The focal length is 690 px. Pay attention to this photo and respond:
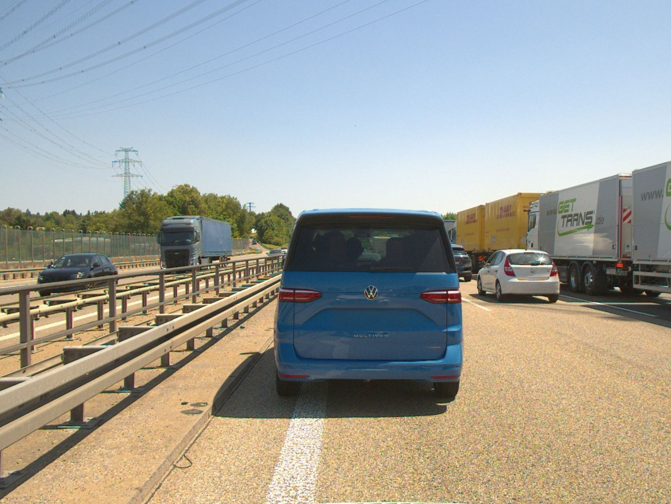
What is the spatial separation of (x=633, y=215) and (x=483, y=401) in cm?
1472

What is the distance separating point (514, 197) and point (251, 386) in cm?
2785

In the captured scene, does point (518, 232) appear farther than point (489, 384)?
Yes

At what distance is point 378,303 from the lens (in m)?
6.32

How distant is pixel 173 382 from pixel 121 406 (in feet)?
3.72

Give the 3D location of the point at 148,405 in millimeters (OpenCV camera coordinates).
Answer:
(-1694, 1325, 6336)

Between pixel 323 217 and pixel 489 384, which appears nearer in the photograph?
pixel 323 217

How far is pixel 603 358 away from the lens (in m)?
9.57

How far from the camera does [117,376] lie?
5402 millimetres

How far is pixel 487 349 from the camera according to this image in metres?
10.4

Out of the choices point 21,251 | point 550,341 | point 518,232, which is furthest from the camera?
point 21,251

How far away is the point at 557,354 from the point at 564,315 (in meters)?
5.83

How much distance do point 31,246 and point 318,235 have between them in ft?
170

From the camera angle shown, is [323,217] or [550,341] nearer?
[323,217]

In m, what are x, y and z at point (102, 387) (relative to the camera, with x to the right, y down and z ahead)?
(-1.70, 0.94, 5.12)

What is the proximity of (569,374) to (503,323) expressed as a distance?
18.3 ft

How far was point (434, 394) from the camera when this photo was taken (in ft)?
23.4

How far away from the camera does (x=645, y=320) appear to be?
47.8 ft

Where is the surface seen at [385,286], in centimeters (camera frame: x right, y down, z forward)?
(45, 29, 622)

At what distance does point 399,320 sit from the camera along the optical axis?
6.33m

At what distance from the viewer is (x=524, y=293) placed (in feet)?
63.3

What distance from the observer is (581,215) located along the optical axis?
77.0 feet

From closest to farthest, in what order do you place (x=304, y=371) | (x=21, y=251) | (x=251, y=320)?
1. (x=304, y=371)
2. (x=251, y=320)
3. (x=21, y=251)
